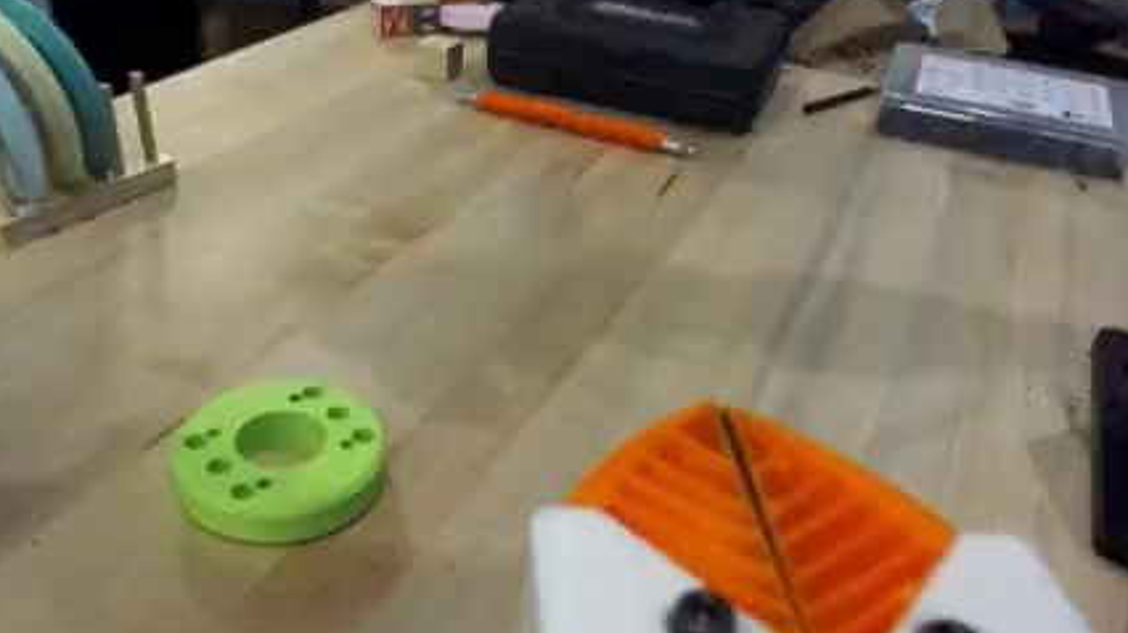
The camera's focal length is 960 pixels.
From the image, the width of the green round disc at (276, 459) is estimated at 8.6 cm.
From the lens, the green round disc at (276, 459) is about 42.2 cm away.
